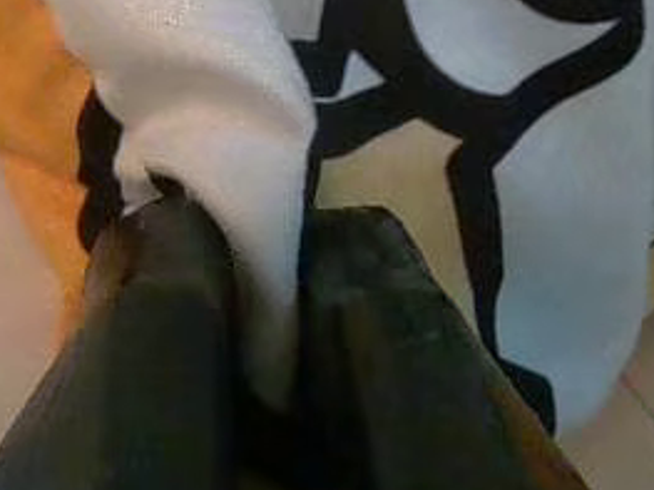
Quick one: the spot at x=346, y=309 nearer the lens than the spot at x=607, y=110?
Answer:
Yes.
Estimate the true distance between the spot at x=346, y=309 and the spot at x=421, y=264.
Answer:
0.009m
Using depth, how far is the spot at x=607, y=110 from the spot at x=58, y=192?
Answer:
approx 0.063m
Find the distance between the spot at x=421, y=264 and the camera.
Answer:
0.081m.
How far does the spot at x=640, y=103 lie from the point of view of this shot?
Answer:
0.123m from the camera.
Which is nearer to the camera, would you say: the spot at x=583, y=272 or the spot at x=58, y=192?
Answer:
The spot at x=58, y=192, it seems.
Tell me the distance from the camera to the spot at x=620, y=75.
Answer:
0.119m.
